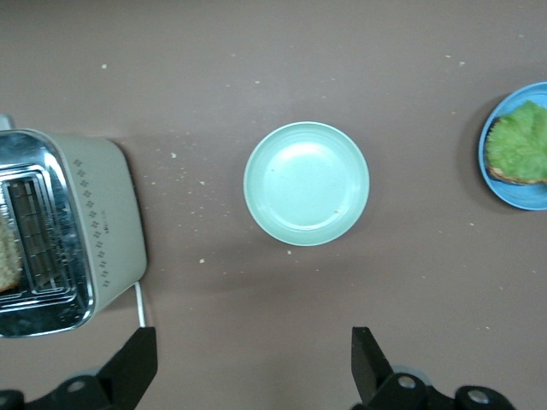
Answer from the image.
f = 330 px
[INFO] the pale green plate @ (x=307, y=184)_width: 20 centimetres
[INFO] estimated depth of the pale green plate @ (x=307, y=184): 55 centimetres
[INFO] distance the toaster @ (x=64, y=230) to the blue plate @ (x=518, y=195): 66 centimetres
